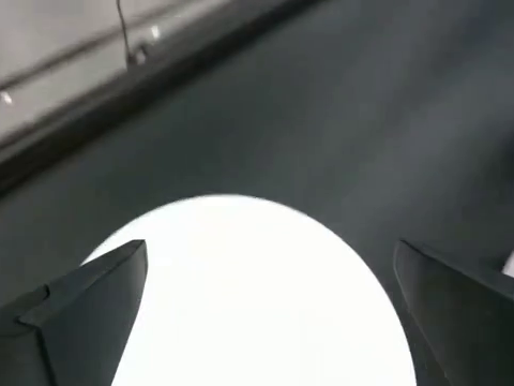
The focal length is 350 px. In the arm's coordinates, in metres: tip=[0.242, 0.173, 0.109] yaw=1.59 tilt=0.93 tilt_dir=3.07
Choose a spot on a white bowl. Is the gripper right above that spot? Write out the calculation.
White bowl: pixel (239, 290)
Going straight down, the gripper lands at: (235, 338)
Gap right in the picture ≈ -0.002 m
Gap up in the picture ≈ 0.017 m
Picture right, in the arm's axes = (cos(yaw), sin(yaw)) = (cos(1.59), sin(1.59)) = (-0.019, 1.000)
Picture up, in the arm's axes = (-sin(yaw), cos(yaw)) = (-1.000, -0.019)
Move = gap right × picture right + gap up × picture up = -0.002 × (-0.019, 1.000) + 0.017 × (-1.000, -0.019) = (-0.017, -0.002) m
Goal = tip + move = (0.242, 0.173) + (-0.017, -0.002) = (0.225, 0.171) m
Length of the move = √((-0.017)² + (-0.002)²) = 0.017 m
Lined up (within 0.02 m)? 0.017 < 0.02, so yes
